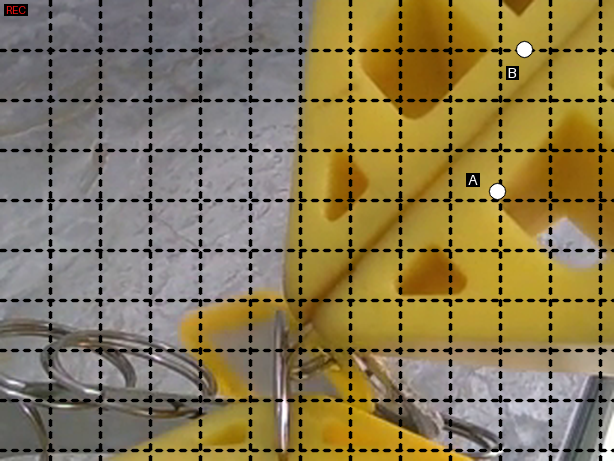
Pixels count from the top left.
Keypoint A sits 0.066 m from the camera.
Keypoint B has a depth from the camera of 0.064 m.
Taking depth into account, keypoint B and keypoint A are 0.012 m apart.
